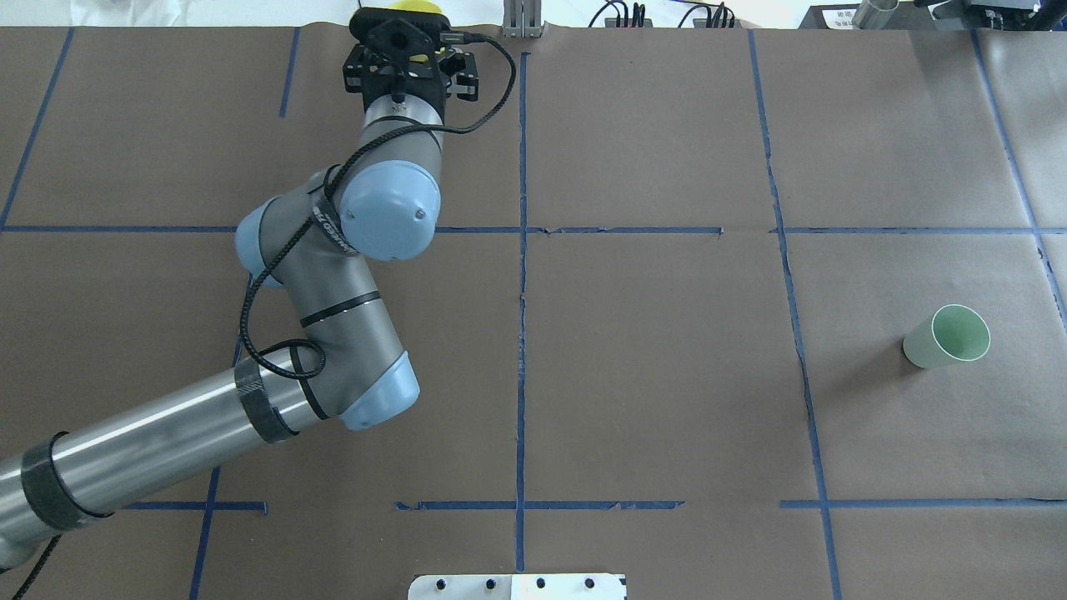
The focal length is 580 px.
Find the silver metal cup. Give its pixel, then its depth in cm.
(866, 17), 107.8 cm
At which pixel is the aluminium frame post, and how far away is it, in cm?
(523, 19), 99.3 cm
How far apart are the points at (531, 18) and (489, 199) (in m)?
0.338
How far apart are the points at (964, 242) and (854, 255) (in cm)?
17.3
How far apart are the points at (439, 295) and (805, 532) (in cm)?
58.5
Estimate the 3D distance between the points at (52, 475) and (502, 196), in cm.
64.2
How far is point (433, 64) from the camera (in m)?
0.620
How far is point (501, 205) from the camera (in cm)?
90.9
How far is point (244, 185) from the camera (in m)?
0.925
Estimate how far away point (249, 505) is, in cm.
75.6
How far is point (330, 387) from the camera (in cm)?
50.7
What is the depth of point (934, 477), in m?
0.772
